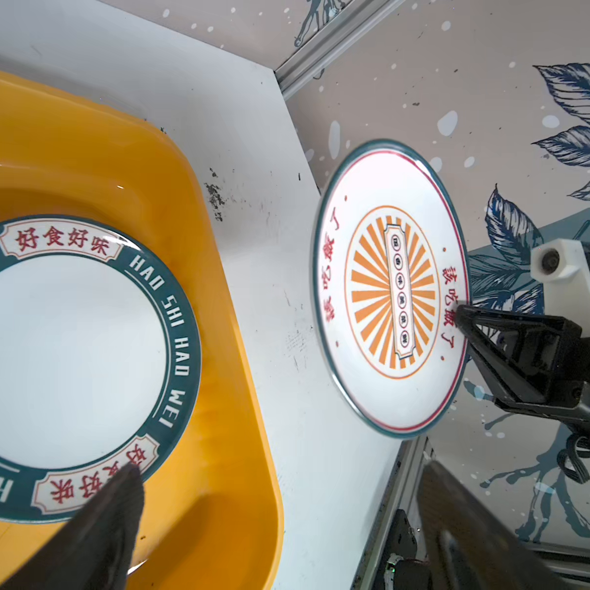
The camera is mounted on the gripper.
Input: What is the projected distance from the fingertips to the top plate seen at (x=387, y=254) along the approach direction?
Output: 14.3 cm
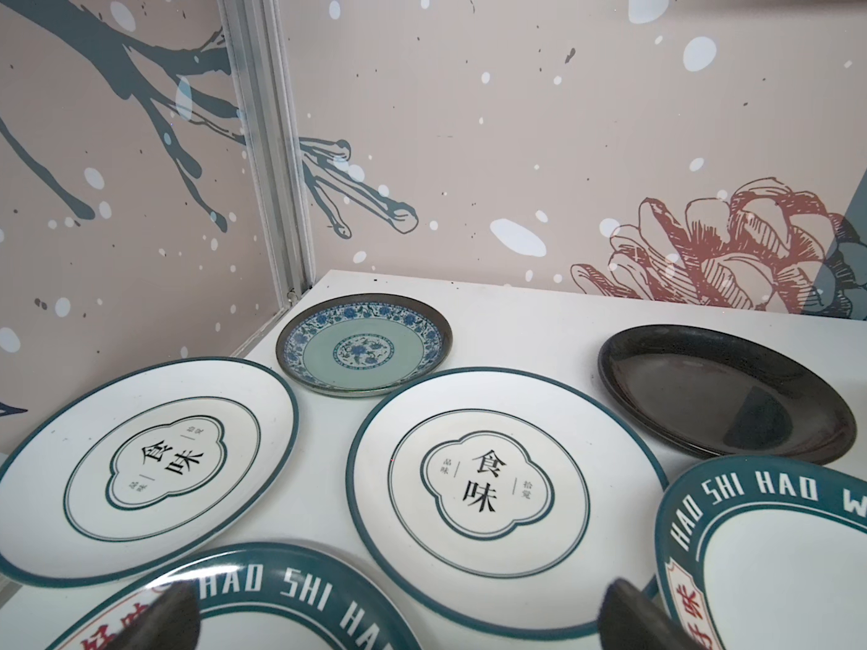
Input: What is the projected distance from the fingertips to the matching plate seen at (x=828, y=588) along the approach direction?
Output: 7.2 cm
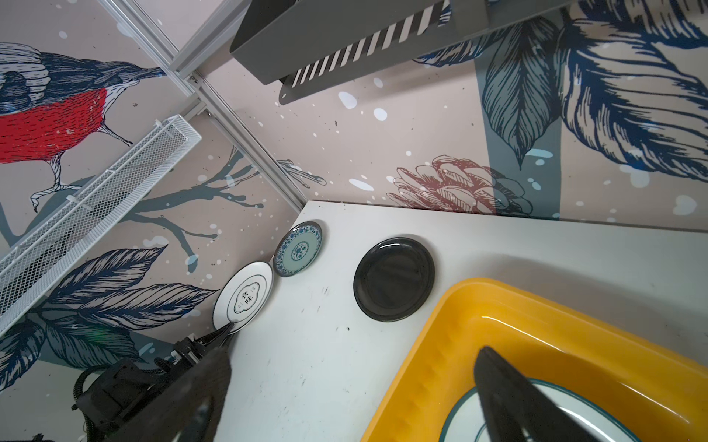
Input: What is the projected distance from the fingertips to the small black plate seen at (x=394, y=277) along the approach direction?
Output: 29.3 cm
